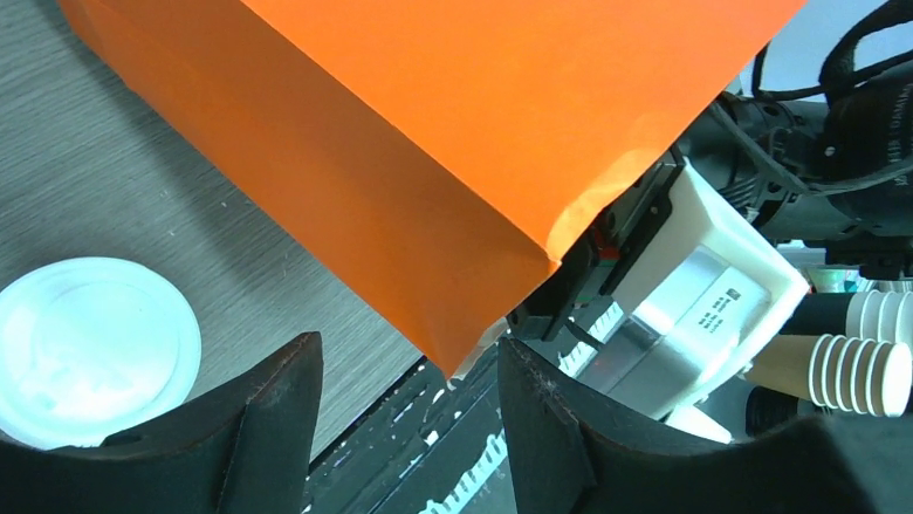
Operator: How far ahead of the fingertips is the orange bag seen at (432,129), measured along the gripper's pointing direction?
Robot: Approximately 0.9 inches.
Operator: How far ahead of the fingertips is the white lid seen at (83,350), measured along the gripper's pointing direction?
Robot: Approximately 1.9 inches.
Operator: How far should the hand move laterally to line up with the white lid seen at (83,350)?
Robot: 6.2 inches left.
